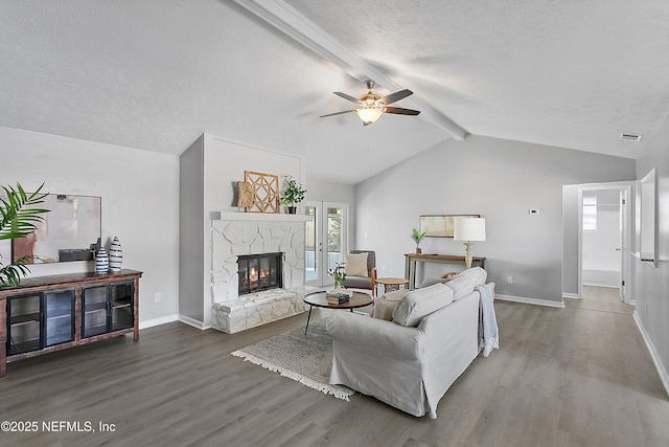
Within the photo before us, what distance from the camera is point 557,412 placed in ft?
8.42

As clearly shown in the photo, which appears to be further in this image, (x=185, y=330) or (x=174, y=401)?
(x=185, y=330)

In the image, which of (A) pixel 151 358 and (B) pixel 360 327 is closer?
(B) pixel 360 327

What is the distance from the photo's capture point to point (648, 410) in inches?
103

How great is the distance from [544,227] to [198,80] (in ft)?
18.4

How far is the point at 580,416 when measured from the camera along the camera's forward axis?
2527 millimetres

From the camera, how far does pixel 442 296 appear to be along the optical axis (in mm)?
2826

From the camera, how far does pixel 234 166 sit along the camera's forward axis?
4.90m

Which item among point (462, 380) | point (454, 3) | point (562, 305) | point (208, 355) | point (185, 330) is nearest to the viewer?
point (454, 3)

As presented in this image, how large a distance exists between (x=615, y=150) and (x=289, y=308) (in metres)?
5.01

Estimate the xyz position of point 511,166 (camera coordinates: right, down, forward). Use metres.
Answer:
(3.08, -0.98, 6.15)

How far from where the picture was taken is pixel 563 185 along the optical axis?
5793 mm

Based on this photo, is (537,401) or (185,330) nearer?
(537,401)

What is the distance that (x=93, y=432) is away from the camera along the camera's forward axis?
92.4 inches

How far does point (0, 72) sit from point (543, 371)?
5363mm

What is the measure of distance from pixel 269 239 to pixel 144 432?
10.7 feet

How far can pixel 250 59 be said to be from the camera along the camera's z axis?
132 inches

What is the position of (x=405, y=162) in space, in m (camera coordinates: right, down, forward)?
(1.47, -1.27, 7.39)

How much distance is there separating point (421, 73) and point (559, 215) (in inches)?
152

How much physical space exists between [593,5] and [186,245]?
4700 mm

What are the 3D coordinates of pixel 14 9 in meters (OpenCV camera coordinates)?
(-2.18, -1.45, 2.40)

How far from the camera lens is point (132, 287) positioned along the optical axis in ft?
13.3

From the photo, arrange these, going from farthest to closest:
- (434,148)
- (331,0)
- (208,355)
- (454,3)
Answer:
(434,148), (208,355), (331,0), (454,3)
